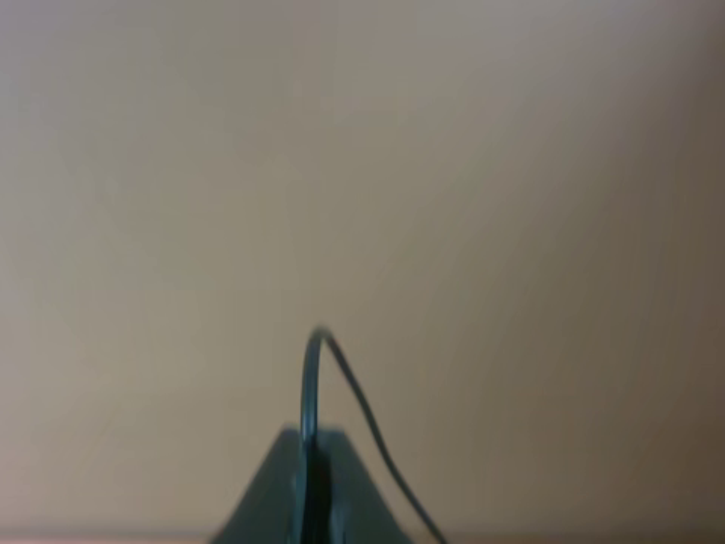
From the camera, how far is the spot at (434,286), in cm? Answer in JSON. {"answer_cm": 42}
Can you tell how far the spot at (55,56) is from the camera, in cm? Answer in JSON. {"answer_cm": 33}
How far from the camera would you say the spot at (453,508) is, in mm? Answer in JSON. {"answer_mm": 548}
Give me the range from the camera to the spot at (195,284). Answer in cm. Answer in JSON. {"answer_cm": 42}
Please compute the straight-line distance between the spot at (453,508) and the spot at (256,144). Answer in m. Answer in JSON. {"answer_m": 0.44}
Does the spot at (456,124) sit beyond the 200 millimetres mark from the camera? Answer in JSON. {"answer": true}
